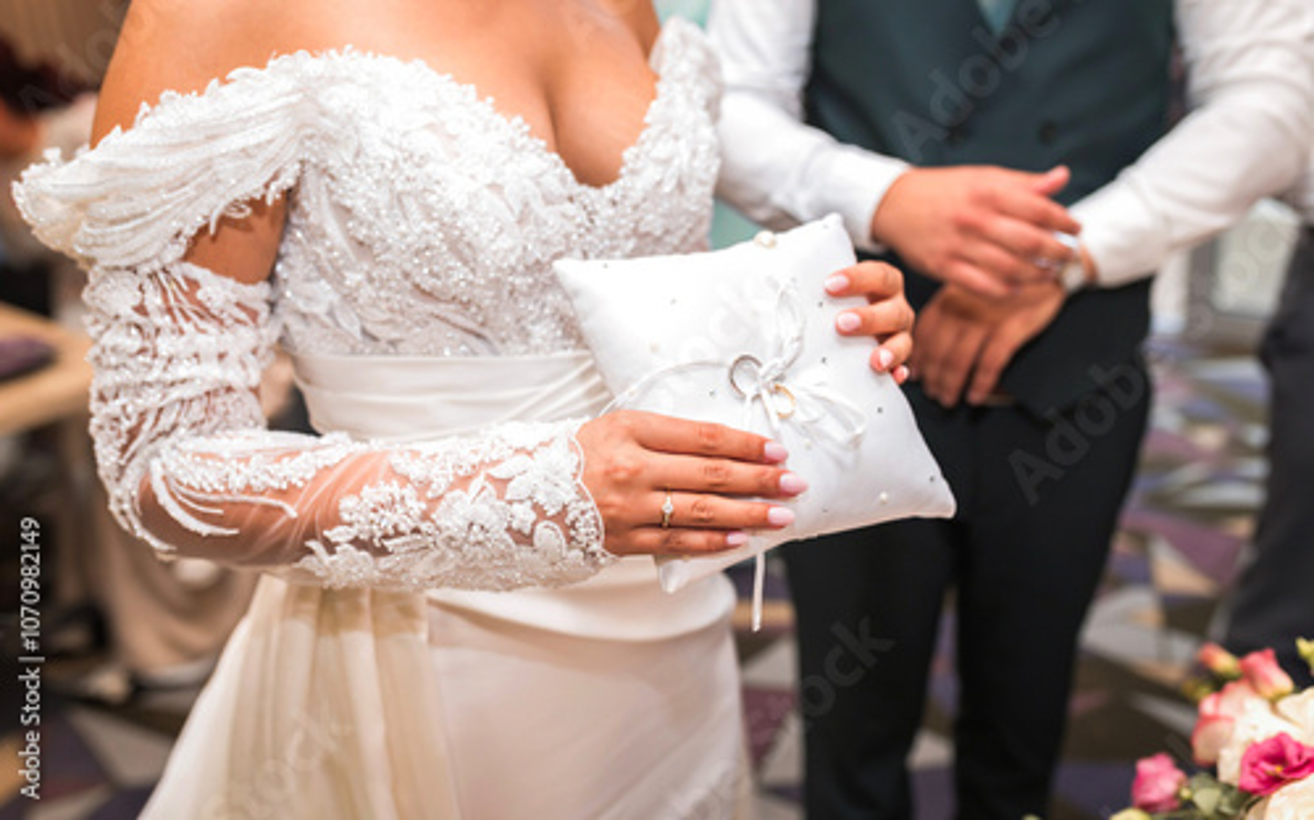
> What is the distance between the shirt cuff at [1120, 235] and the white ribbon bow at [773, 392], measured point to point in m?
About 0.49 m apart.
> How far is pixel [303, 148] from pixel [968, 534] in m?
About 0.74 m.
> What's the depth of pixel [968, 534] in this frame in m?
Its depth is about 1.67 m.
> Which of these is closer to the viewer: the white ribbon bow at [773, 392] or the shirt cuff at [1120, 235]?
Pretty sure it's the white ribbon bow.
